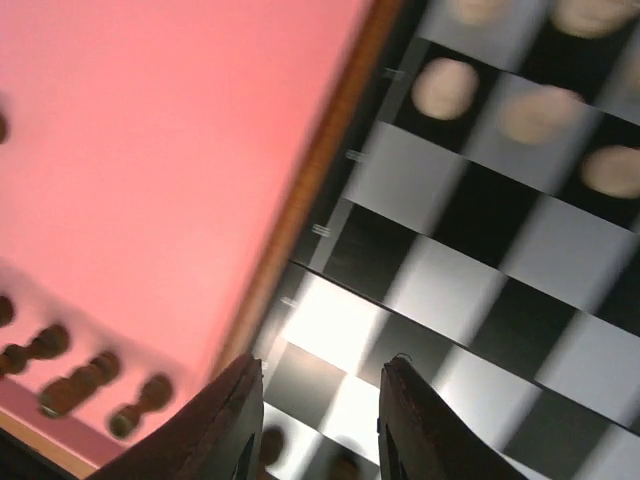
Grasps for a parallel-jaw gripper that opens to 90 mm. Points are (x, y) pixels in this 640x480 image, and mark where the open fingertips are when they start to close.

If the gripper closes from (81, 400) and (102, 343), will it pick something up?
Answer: Yes

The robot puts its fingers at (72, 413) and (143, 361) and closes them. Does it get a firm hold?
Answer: No

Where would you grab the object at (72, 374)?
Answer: [[75, 354], [118, 394]]

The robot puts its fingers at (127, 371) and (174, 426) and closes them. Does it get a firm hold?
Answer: Yes

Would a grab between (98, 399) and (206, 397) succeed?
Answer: No

